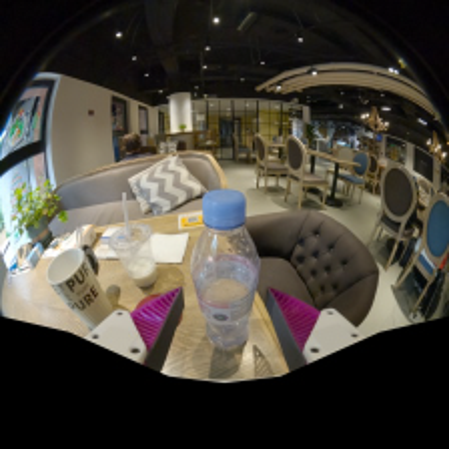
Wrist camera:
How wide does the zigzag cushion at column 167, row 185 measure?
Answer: approx. 0.377 meters
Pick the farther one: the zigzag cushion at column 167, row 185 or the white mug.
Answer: the zigzag cushion
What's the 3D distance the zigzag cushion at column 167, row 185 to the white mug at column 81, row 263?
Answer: approx. 1.047 meters
